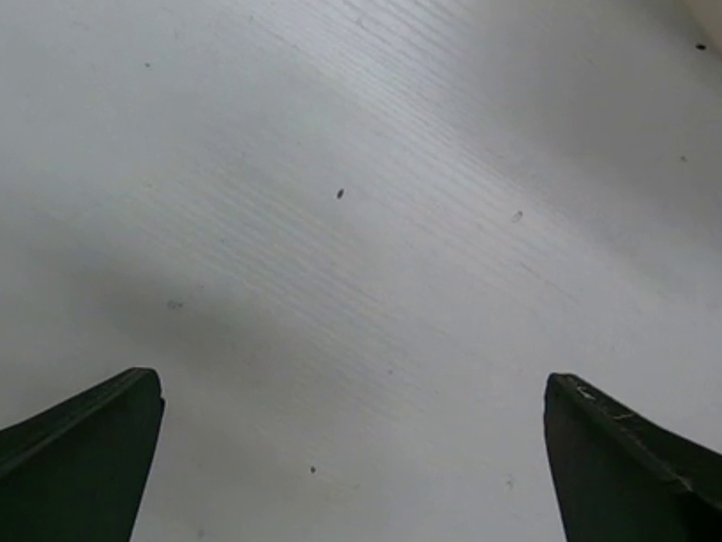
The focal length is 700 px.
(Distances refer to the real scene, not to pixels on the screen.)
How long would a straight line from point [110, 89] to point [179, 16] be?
36 millimetres
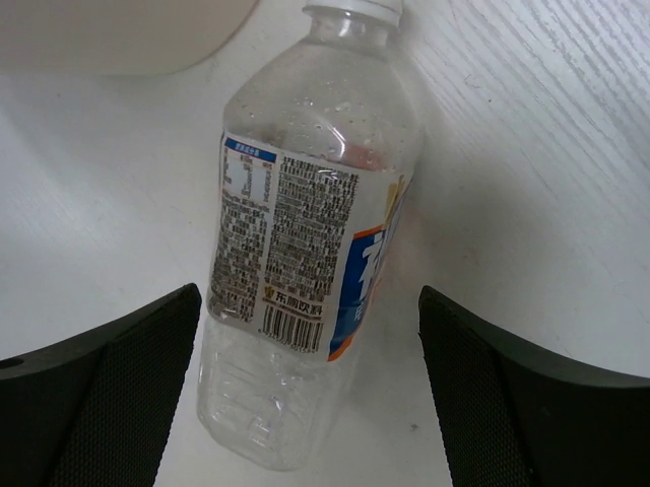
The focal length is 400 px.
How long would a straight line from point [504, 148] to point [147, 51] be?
142 millimetres
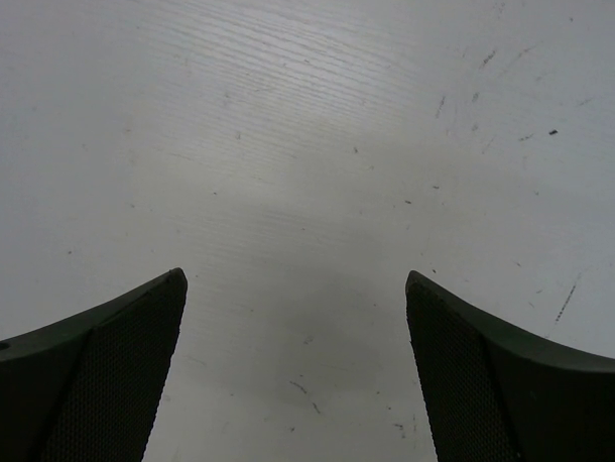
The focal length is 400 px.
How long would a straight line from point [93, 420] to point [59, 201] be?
243 millimetres
